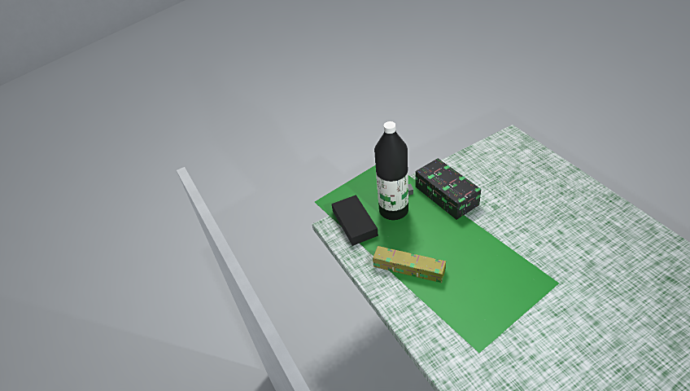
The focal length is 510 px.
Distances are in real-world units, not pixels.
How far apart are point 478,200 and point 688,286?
0.547m

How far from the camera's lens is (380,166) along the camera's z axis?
135.1cm

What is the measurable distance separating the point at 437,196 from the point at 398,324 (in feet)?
1.382

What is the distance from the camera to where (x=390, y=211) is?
1.456 meters

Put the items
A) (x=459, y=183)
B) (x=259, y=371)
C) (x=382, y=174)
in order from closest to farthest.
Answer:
(x=382, y=174) → (x=459, y=183) → (x=259, y=371)

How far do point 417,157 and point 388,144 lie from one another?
139.2cm

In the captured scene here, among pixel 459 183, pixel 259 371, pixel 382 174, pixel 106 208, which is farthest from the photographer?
pixel 106 208

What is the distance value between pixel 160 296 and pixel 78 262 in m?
0.506

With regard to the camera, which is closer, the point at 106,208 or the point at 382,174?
the point at 382,174

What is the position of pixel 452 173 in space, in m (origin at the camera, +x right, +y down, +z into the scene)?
(0.318, -0.064, 1.496)

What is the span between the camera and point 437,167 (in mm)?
1523

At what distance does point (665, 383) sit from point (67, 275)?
232.5 centimetres

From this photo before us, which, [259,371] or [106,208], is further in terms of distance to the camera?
[106,208]

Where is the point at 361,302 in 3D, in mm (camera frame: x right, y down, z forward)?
(68, 437, 2070)

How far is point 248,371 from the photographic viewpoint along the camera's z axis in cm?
190.4

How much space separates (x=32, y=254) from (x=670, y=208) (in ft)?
9.770

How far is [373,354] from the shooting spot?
190.2 centimetres

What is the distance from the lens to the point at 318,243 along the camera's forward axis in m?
2.316

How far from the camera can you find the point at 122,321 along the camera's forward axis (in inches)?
83.59

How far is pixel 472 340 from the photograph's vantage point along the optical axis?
118.7 cm

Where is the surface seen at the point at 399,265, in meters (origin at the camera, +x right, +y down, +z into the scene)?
(0.143, 0.181, 1.318)

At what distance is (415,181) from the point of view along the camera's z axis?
1550 mm
